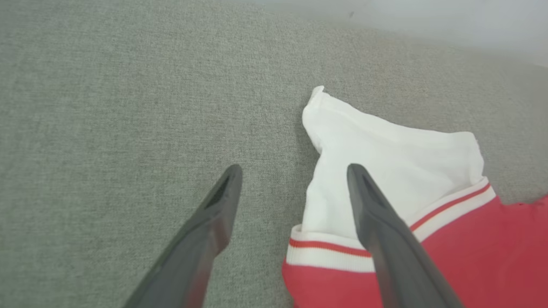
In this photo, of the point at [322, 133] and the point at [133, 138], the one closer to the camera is the point at [133, 138].
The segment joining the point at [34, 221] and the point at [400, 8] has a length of 53.0 centimetres.
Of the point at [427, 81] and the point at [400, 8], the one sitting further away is the point at [400, 8].
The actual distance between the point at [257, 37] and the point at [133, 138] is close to 12.8 centimetres.
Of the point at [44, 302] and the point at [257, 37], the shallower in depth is the point at [44, 302].
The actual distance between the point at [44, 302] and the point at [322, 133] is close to 17.3 centimetres.
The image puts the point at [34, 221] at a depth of 12.6 centimetres.
